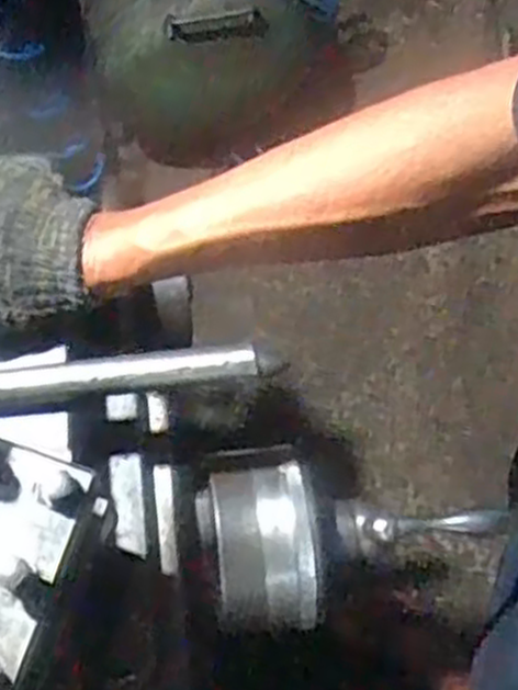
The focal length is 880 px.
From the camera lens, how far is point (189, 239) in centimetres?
44.0

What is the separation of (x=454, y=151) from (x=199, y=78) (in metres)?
1.00

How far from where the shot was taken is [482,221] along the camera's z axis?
0.41 m

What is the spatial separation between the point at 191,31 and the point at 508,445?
2.679ft

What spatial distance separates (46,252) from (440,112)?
0.707 feet

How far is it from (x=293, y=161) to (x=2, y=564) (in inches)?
8.92

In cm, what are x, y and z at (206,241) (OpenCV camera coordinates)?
(-2.7, -5.3, 43.9)

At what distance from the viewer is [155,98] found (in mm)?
1365

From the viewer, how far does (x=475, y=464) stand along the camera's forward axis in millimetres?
1466

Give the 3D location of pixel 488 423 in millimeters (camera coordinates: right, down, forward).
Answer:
(366, 119, 1508)

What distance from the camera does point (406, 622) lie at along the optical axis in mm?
1242

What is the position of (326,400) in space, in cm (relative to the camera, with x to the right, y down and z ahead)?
(10.5, 8.5, 147.9)

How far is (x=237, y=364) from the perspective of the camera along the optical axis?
480mm

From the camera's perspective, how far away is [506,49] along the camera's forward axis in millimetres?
1759

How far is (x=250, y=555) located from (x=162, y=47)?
0.88 metres

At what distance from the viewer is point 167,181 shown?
5.364ft

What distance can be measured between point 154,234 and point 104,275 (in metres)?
0.04

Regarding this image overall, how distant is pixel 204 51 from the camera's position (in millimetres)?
1235
